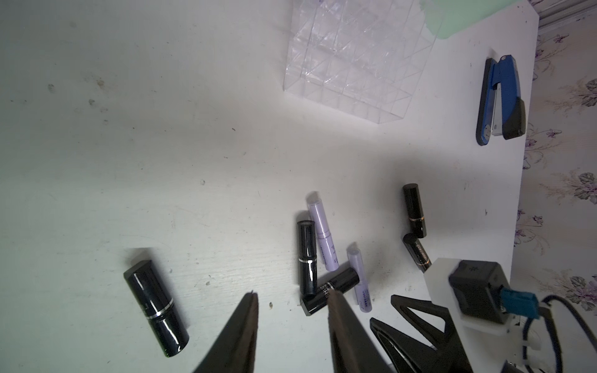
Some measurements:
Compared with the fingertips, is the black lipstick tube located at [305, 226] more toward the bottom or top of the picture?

Top.

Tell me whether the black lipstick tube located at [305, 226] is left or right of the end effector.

Right.

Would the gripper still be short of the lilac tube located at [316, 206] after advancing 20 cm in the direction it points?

No.

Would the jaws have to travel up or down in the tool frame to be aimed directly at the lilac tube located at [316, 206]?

Down.

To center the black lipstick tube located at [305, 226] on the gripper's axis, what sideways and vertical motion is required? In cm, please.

1.2 cm to the right and 5.2 cm down.

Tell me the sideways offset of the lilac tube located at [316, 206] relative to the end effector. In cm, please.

2.4 cm to the right.

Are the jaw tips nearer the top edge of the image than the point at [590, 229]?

No.

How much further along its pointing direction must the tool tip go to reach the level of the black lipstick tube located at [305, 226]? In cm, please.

11.9 cm.

